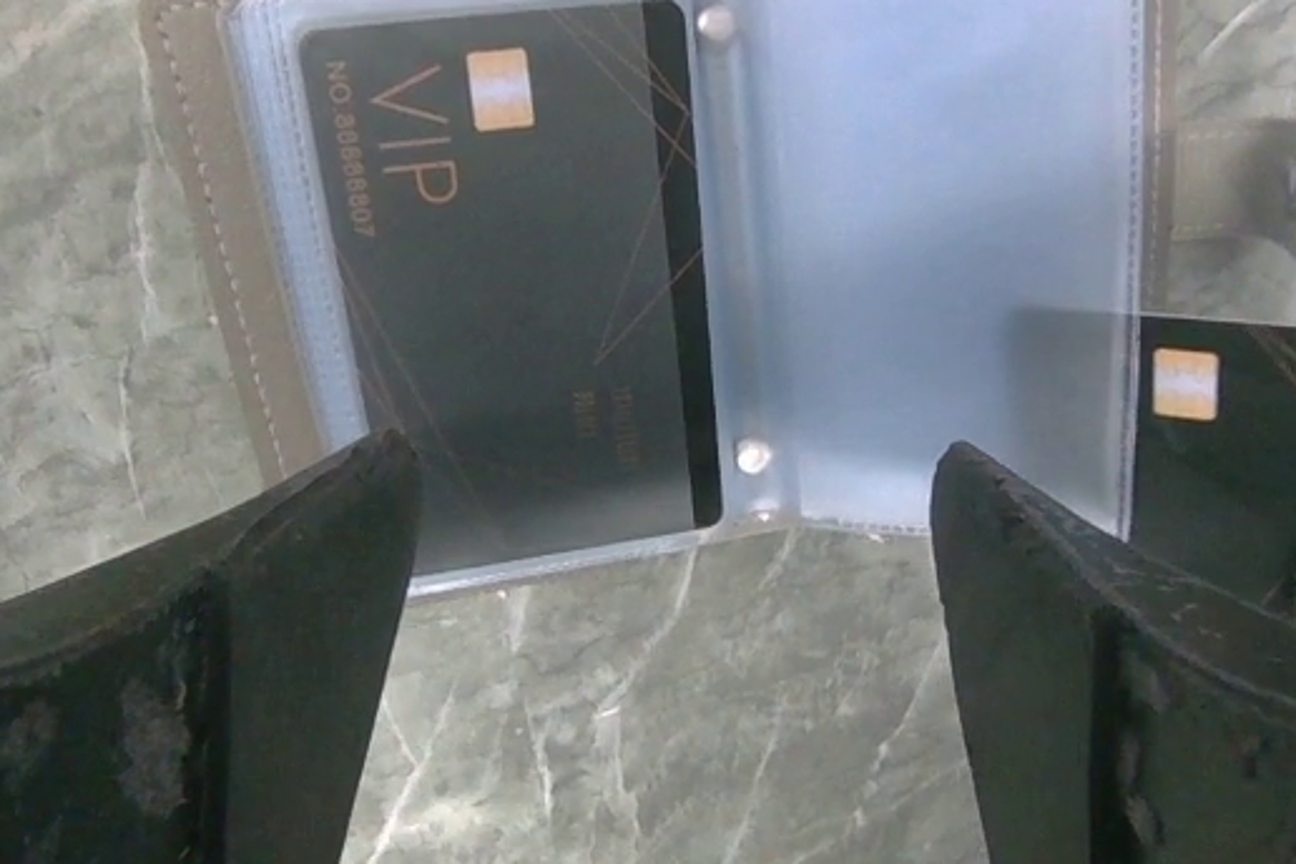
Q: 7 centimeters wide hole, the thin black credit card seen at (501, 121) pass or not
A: Yes.
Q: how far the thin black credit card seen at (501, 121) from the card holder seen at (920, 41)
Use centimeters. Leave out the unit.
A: 6.5
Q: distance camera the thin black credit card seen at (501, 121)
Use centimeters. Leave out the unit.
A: 15.6
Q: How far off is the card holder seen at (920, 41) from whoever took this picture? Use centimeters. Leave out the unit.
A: 16.8
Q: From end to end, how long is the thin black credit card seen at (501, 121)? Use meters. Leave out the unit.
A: 0.085
